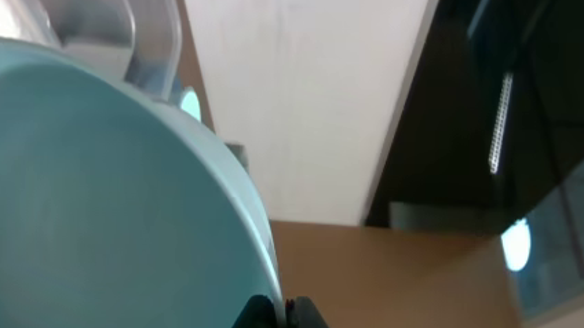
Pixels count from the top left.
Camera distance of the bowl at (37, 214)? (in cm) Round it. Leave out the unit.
13
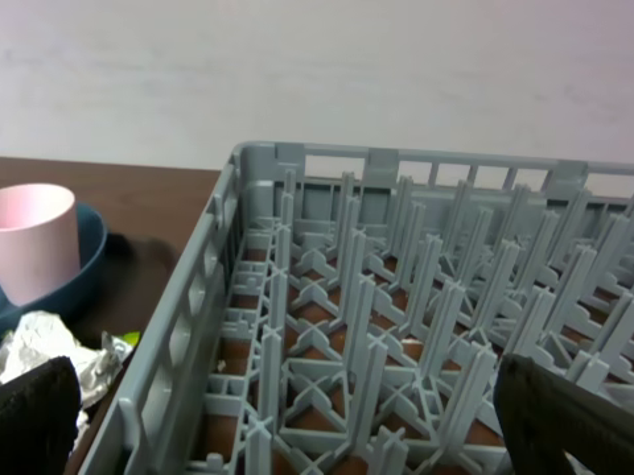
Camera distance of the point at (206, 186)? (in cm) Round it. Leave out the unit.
55
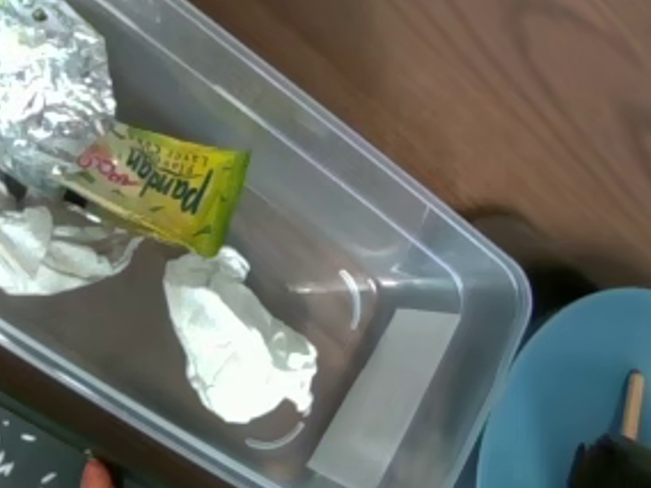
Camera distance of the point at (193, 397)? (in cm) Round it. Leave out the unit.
35
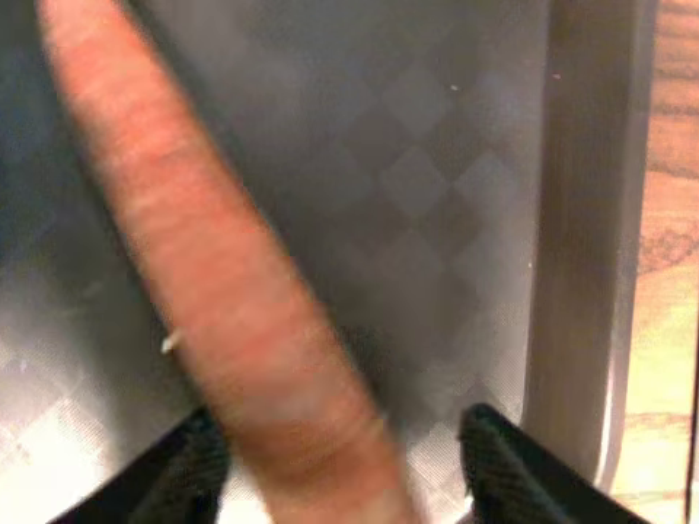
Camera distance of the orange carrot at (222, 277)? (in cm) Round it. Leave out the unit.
8
